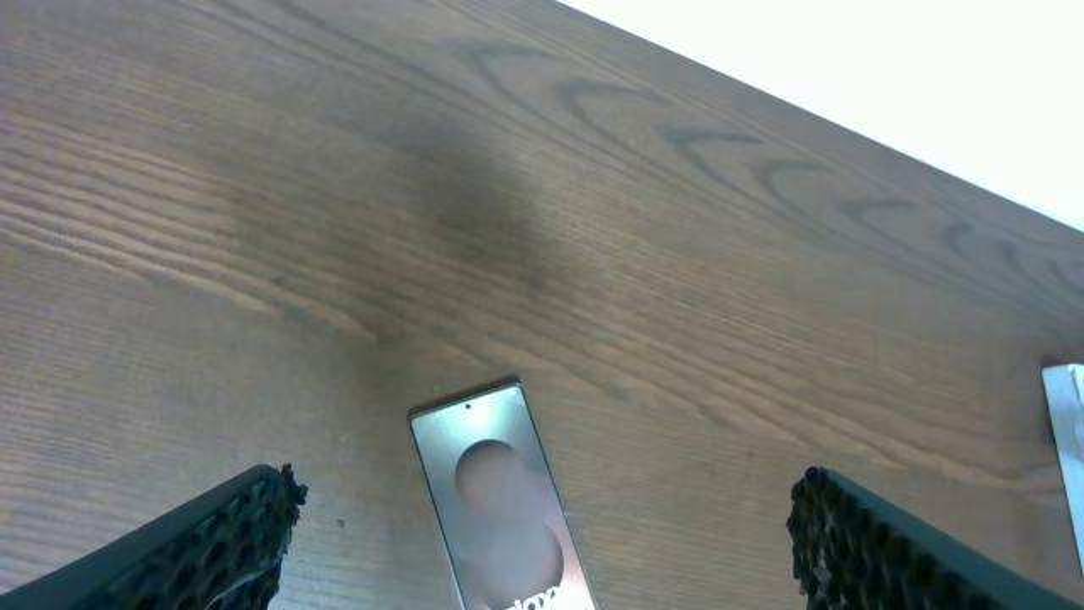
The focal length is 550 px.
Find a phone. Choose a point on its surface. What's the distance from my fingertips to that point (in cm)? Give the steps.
Where the fingertips would meet: pixel (540, 500), depth ~ 9.5 cm
Phone: pixel (517, 568), depth ~ 33.4 cm
Ahead = object depth - fingertip depth = 33.4 - 9.5 = 23.9 cm
Right of the fingertips ~ -1.7 cm
Down from the fingertips ~ 12.6 cm
Straight-line distance = sqrt(ahead**2 + right**2 + down**2) = sqrt(23.9**2 + (-1.7)**2 + 12.6**2) = 27.1 cm
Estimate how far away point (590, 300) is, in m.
0.415
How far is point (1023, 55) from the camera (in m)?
0.483
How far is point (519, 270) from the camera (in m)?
0.403
